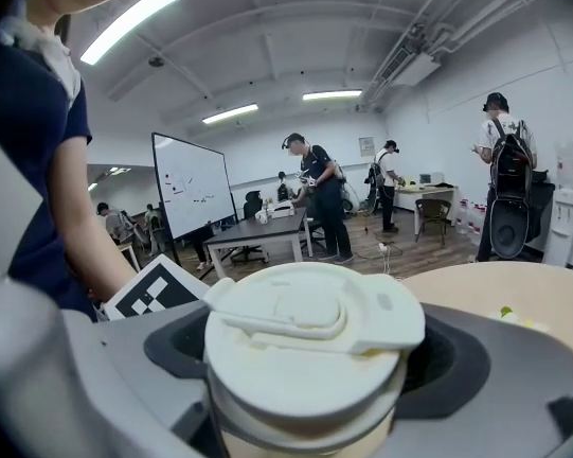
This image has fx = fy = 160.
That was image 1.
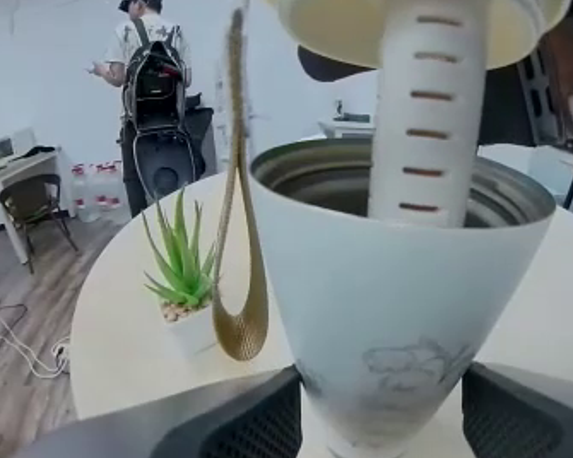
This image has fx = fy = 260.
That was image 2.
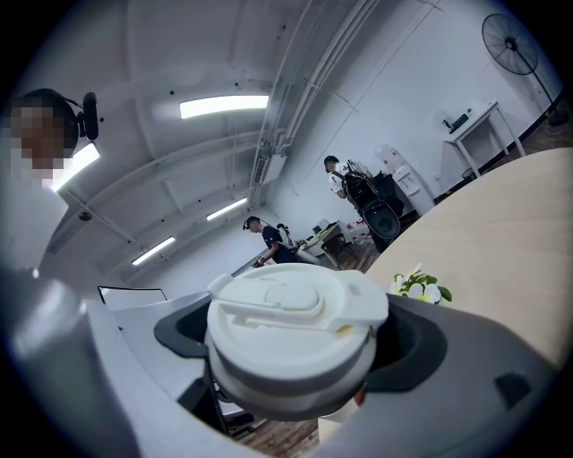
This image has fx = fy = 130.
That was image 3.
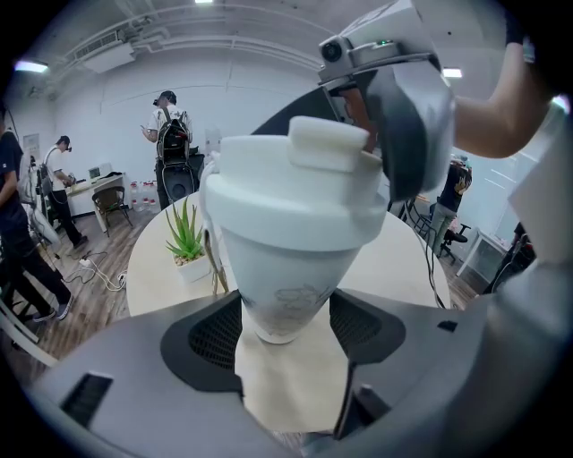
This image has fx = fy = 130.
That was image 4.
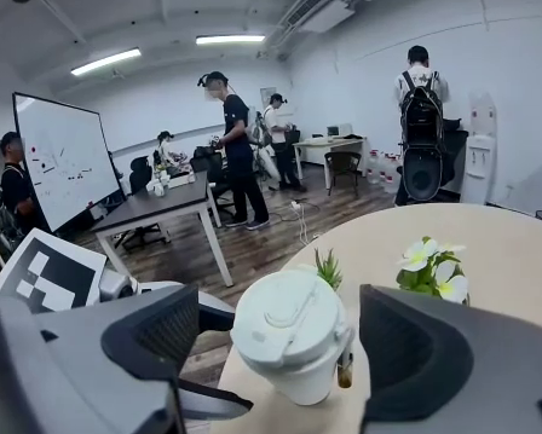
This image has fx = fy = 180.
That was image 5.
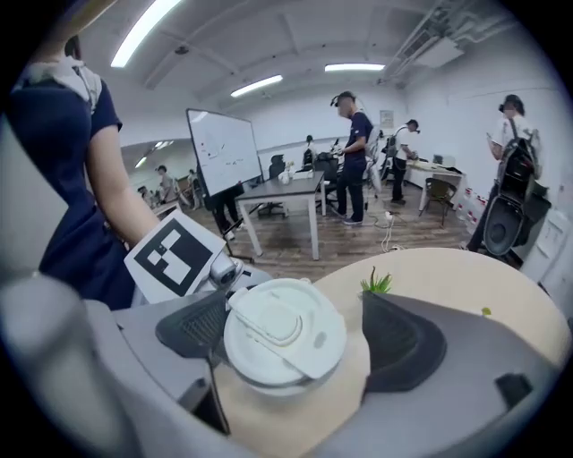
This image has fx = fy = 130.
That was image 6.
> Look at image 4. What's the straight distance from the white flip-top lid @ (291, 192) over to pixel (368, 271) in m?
0.29
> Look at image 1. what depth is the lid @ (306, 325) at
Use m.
0.06
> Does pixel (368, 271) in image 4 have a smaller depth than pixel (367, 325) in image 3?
Nope.
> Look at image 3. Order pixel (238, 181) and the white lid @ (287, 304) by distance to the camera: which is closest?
white lid @ (287, 304)
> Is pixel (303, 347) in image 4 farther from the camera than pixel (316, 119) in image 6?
Nope.
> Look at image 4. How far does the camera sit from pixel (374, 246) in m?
0.32
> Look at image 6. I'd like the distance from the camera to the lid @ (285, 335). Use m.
0.07
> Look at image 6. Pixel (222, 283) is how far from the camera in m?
0.12
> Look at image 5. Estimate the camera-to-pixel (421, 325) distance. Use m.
0.04
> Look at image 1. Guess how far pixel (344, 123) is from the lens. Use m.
3.36
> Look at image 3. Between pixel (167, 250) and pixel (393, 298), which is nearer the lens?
pixel (393, 298)
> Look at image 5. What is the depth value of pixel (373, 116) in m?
2.29
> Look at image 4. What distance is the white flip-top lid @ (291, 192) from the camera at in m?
0.03
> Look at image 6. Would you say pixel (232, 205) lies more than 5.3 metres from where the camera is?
Nope.
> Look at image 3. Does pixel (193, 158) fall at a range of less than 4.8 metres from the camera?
Yep.
